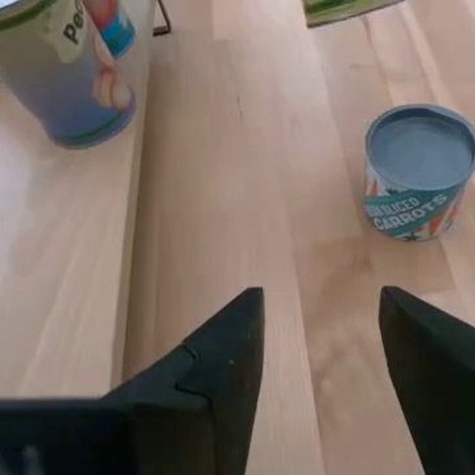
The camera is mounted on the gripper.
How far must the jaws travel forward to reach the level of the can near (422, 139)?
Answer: About 164 mm.
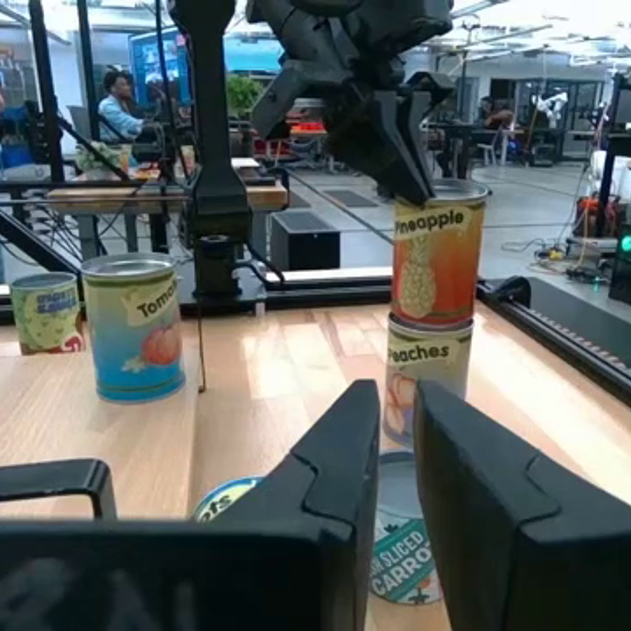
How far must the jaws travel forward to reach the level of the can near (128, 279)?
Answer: About 286 mm.
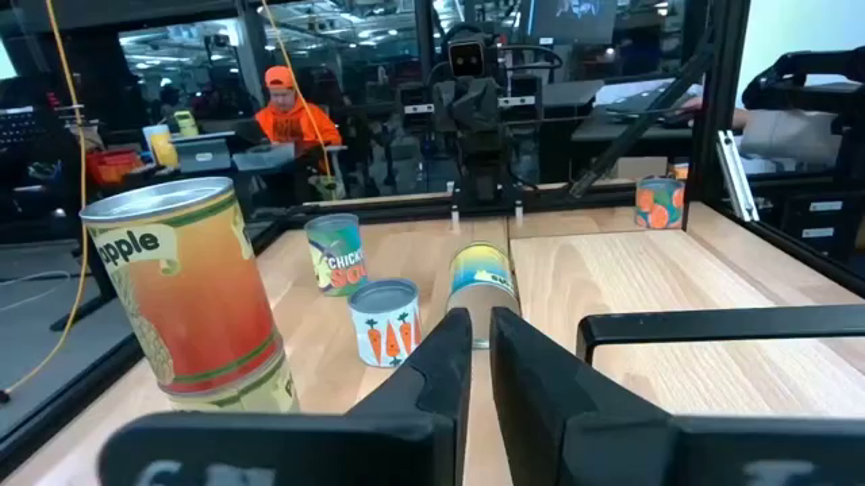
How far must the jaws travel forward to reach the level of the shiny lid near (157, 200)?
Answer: About 109 mm.
